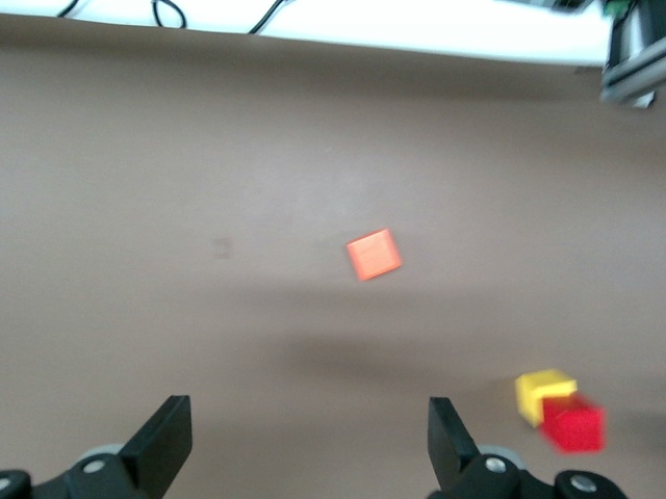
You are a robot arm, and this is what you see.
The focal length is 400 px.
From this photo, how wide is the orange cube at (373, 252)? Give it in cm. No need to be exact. 6
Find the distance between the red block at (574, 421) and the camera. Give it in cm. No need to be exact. 47
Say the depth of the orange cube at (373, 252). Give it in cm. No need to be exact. 51
